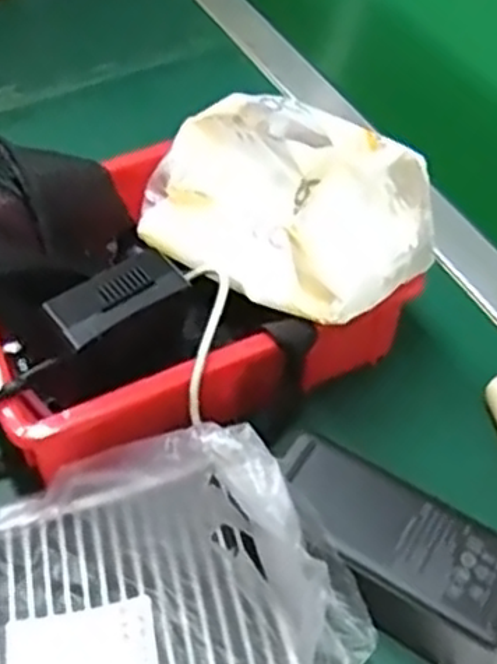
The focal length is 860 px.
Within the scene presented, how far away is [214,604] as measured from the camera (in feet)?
1.36

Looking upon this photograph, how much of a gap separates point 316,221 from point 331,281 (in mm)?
32

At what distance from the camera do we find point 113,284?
441 millimetres

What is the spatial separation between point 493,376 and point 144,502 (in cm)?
21.3

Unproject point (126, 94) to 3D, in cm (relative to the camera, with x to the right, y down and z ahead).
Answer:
(-10.5, -20.4, 72.2)

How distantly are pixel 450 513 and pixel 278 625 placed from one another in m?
0.10

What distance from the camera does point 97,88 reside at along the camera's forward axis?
27.88 inches

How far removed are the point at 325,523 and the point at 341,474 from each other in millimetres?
27

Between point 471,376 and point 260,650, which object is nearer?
point 260,650

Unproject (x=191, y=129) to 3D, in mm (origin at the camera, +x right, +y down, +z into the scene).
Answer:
(-35, -126, 526)

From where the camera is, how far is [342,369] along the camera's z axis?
51.8cm

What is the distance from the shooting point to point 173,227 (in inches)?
20.39

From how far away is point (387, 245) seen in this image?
0.45m

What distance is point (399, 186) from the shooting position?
17.62 inches

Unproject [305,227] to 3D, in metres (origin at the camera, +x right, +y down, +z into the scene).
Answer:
(0.029, -0.054, 0.438)

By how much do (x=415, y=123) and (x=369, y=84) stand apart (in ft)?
0.41

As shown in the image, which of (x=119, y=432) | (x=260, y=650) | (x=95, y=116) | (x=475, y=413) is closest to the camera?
(x=260, y=650)

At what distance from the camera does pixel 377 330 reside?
0.50 m

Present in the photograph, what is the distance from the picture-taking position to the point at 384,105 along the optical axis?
57.40 inches

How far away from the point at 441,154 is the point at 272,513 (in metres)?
1.15

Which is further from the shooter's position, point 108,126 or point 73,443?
point 108,126

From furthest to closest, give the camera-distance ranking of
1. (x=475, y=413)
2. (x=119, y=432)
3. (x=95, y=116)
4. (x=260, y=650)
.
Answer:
1. (x=95, y=116)
2. (x=475, y=413)
3. (x=119, y=432)
4. (x=260, y=650)

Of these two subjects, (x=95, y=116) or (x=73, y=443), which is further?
(x=95, y=116)
